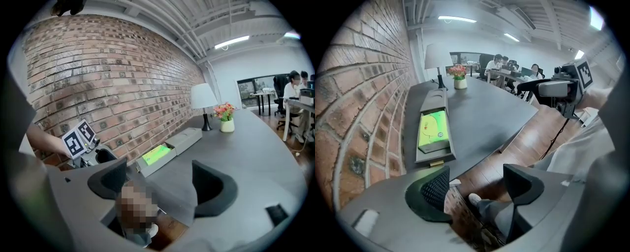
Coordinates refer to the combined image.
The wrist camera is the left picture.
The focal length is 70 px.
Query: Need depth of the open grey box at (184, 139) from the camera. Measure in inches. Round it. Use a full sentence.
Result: The camera is separated from the open grey box at (184, 139) by 16in.
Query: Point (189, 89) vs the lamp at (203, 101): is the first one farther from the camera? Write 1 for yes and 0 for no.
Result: 1
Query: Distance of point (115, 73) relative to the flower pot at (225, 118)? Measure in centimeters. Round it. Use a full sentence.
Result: The estimated distance from point (115, 73) to the flower pot at (225, 118) is 80cm.
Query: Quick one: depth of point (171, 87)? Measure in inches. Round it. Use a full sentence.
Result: The distance from the camera to point (171, 87) is 32in.
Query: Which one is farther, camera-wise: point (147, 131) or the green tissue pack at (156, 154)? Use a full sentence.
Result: Between point (147, 131) and the green tissue pack at (156, 154), the more distant from the lens is point (147, 131).
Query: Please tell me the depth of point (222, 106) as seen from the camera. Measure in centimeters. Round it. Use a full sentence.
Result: The depth of point (222, 106) is 38cm.
